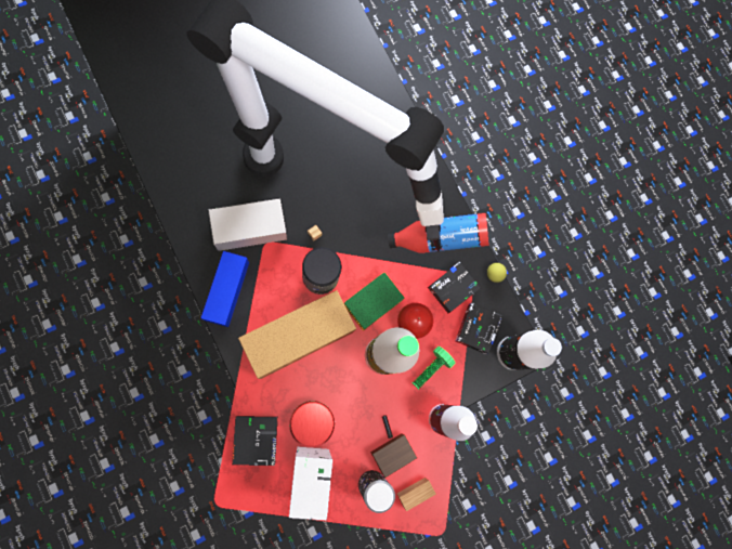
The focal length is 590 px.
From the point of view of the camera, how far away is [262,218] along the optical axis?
115.4 centimetres

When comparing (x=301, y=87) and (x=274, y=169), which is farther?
(x=274, y=169)

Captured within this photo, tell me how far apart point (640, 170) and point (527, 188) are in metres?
0.433

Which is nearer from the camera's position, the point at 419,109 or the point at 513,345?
the point at 419,109

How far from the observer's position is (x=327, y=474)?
3.203 ft

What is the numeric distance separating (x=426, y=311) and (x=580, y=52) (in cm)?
152.5

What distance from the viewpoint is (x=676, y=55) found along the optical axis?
7.281ft

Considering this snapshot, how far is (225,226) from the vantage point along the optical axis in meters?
1.144

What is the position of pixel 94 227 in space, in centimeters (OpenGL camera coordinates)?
(-85.6, 14.7, -189.2)

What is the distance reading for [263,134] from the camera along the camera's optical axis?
41.53 inches

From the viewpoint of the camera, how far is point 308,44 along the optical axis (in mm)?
1296

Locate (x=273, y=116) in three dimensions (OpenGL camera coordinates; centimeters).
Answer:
(-16.5, 28.2, -105.9)

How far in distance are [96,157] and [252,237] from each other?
106.7cm

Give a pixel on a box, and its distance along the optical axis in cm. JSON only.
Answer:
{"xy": [479, 328], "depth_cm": 118.9}

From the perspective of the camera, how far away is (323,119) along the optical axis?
1.268 metres

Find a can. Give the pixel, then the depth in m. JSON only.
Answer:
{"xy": [312, 423], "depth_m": 1.117}

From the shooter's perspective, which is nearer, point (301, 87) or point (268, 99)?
point (301, 87)

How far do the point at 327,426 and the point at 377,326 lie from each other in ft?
0.713

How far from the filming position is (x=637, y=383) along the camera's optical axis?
1.971 meters
